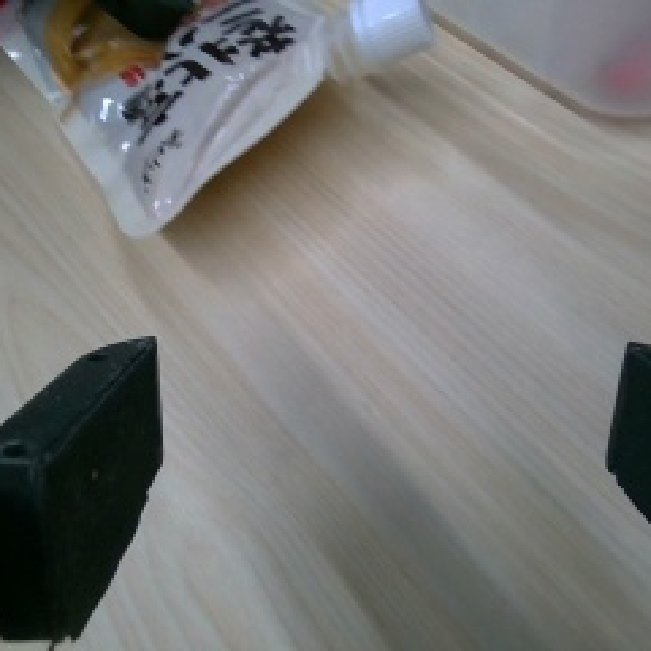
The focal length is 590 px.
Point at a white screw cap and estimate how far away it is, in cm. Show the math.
Position in the image: (394, 33)
Edge pixels: (353, 35), (432, 35)
Apparent span = 432 - 353 = 79 px
True span ~ 2.0 cm
Depth = focal length * true span / apparent span = 590 * 2.0 / 79 = 14.9 cm
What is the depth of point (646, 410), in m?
0.08
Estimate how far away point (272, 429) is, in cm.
14.1
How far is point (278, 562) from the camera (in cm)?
12.8
